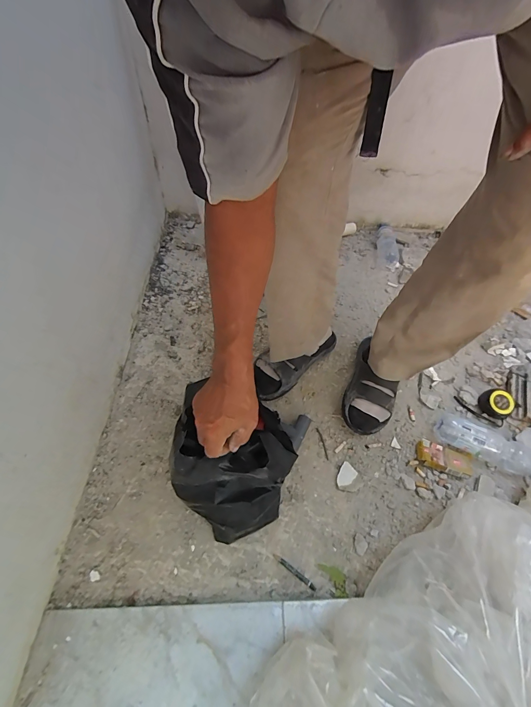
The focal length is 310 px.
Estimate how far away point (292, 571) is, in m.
0.56
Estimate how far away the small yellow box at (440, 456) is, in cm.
69.8
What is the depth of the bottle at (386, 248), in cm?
114.9
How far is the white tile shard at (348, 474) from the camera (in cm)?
66.5
